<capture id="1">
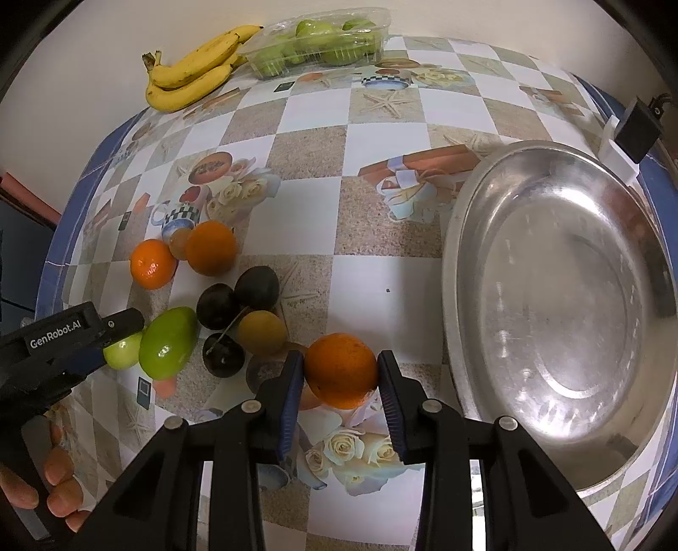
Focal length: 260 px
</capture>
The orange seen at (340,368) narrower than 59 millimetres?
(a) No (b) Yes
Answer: (b) Yes
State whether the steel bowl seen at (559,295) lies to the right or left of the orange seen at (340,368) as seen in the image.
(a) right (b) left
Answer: (a) right
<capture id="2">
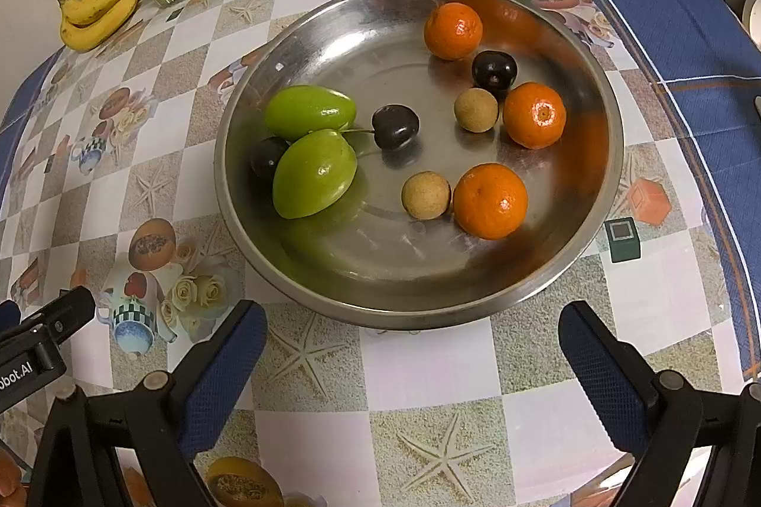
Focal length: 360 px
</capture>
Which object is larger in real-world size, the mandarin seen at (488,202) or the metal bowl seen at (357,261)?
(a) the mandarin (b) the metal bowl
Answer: (b) the metal bowl
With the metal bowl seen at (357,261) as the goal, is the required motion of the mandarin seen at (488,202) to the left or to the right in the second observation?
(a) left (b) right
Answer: (a) left
